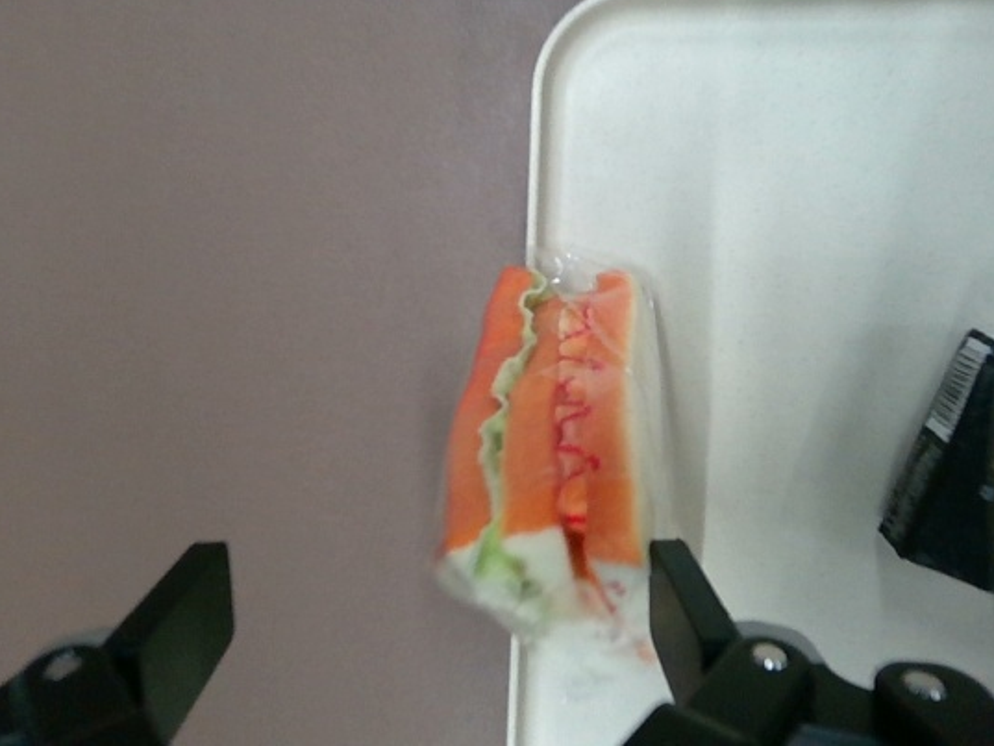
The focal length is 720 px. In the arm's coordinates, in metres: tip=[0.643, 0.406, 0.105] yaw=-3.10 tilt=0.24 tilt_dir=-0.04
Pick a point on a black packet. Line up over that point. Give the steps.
Black packet: at (941, 504)
Going straight down, the gripper lands at: (482, 495)
Error right in the picture: about 0.126 m
Error up in the picture: about -0.017 m
Picture right, in the arm's axes = (cos(yaw), sin(yaw)) = (cos(-3.10), sin(-3.10)) = (-0.999, -0.042)
Picture up, in the arm's axes = (-sin(yaw), cos(yaw)) = (0.042, -0.999)
Move = error right * picture right + error up * picture up = 0.126 * (-0.999, -0.042) + (-0.017) * (0.042, -0.999) = (-0.127, 0.012) m
Target = tip + move = (0.643, 0.406) + (-0.127, 0.012) = (0.516, 0.418) m
Distance to move = sqrt((-0.127)^2 + 0.012^2) = 0.128 m
Lined up already (within 0.02 m)? 0.128 >= 0.02, so no
